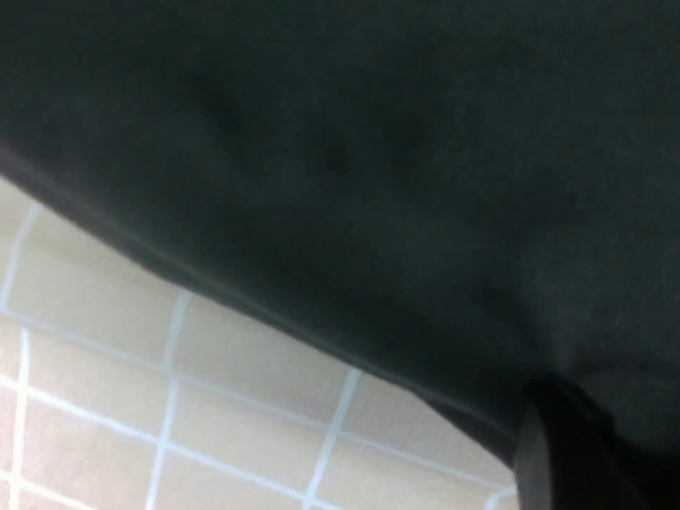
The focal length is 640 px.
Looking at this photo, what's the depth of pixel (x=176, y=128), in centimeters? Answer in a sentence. The camera is separated from pixel (x=176, y=128) by 14.8 centimeters.
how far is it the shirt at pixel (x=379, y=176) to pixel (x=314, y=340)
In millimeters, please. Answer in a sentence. The shirt at pixel (x=379, y=176) and pixel (x=314, y=340) sit about 44 millimeters from each other.
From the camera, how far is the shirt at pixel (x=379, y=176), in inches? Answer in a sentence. From the lens, the shirt at pixel (x=379, y=176) is about 5.7 inches away.
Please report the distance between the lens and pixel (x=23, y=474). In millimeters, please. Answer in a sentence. Relative to the camera, pixel (x=23, y=474) sits at a depth of 210 millimeters.
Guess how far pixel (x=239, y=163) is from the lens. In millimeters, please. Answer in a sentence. The z-distance from the camera to pixel (x=239, y=163) is 148 millimeters.
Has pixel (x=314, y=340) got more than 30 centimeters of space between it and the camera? No.
